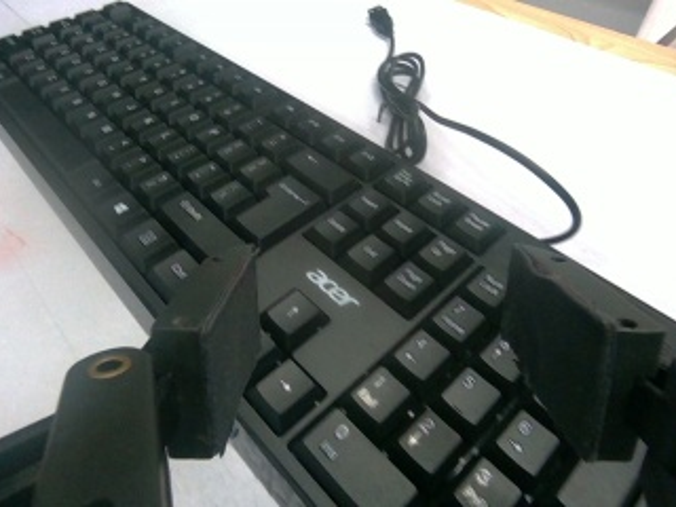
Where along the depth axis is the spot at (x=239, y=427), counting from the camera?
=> In camera coordinates, the spot at (x=239, y=427) has a depth of 14.2 centimeters.
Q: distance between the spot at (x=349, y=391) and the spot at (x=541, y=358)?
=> A straight line from the spot at (x=349, y=391) to the spot at (x=541, y=358) would be 7.0 centimeters long.
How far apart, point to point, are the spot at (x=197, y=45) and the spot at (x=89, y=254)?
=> A straight line from the spot at (x=197, y=45) to the spot at (x=89, y=254) would be 16.7 centimeters long.
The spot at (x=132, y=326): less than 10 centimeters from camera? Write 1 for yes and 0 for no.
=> 0
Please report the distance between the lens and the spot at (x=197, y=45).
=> The distance between the lens and the spot at (x=197, y=45) is 29.7 centimeters.
